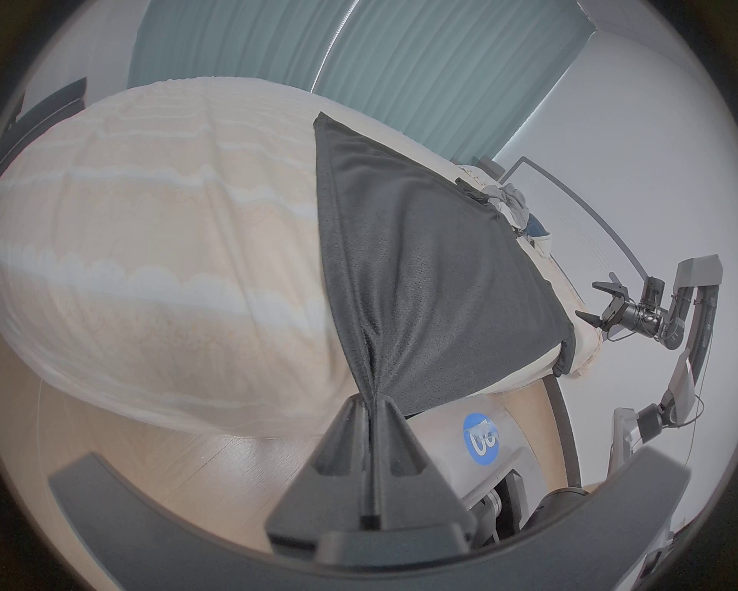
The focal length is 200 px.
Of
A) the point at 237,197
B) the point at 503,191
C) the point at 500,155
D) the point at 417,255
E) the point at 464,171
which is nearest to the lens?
the point at 237,197

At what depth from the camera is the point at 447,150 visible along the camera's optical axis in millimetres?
1497

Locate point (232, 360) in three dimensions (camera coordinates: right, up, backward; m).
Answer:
(-0.061, -0.029, -0.077)

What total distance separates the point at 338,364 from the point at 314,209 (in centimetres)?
10.4

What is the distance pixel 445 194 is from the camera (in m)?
0.31

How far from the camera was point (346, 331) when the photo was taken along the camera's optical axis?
0.10 metres

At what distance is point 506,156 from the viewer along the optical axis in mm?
1393

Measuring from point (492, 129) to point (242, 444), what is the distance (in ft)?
8.24

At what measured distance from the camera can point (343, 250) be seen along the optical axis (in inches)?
4.84

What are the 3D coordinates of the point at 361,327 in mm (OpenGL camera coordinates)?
(-3, -17, -106)

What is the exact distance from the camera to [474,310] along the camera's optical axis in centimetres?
17.1

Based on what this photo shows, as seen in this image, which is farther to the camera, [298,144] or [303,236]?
[298,144]

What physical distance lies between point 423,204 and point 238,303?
9.14 inches

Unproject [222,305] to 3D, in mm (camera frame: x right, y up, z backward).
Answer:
(-61, -4, -73)

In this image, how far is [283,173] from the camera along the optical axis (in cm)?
13.6

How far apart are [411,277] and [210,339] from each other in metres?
0.13

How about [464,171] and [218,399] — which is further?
[464,171]

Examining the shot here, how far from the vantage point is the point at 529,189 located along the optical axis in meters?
1.21

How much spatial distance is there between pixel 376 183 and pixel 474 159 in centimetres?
210.6

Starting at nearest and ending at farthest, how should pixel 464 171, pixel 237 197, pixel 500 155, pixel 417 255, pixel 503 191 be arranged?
pixel 237 197 < pixel 417 255 < pixel 503 191 < pixel 464 171 < pixel 500 155

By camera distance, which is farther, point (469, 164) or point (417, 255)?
point (469, 164)

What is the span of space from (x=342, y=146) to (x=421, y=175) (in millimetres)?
140

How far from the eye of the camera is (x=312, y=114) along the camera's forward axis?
323mm
